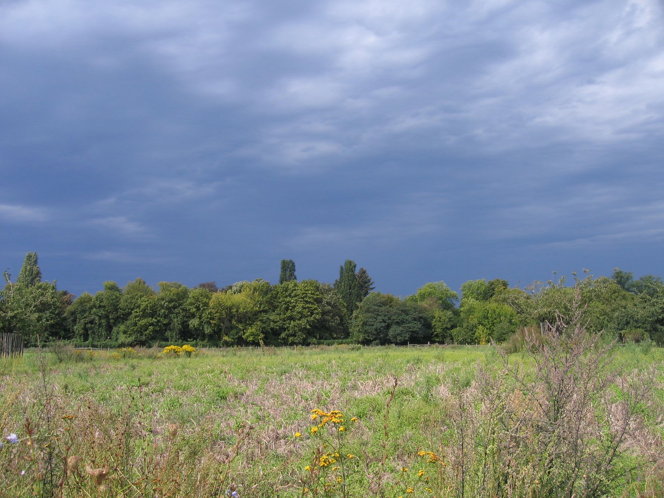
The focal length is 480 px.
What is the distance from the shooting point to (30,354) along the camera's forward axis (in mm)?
20984

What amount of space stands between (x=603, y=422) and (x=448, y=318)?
217 feet

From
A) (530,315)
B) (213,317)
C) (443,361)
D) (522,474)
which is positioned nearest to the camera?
(522,474)

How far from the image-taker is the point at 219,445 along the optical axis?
6.79 meters

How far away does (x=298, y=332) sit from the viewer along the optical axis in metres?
61.7

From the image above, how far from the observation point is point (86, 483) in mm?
3531

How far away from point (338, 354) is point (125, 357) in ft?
32.9

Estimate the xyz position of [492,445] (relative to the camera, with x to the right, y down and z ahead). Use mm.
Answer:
(1381, 1691, 4133)

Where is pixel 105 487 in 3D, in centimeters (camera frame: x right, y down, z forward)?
(-154, 162, 327)

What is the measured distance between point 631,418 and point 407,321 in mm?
63325

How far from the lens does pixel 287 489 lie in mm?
5375

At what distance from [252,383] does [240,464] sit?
5.80 meters

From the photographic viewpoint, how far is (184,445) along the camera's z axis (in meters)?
5.96

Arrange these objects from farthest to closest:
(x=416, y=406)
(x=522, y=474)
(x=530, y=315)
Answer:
(x=530, y=315) → (x=416, y=406) → (x=522, y=474)

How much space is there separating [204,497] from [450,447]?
2546mm

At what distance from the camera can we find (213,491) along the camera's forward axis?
3.88m

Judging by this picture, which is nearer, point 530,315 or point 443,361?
point 443,361

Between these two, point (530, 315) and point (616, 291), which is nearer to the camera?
point (530, 315)

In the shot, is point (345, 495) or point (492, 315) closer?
point (345, 495)

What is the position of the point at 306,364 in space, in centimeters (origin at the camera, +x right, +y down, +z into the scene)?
(-78, 346, 1447)

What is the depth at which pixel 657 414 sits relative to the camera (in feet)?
20.1

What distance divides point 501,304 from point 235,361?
192 ft

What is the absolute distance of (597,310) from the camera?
34594 mm
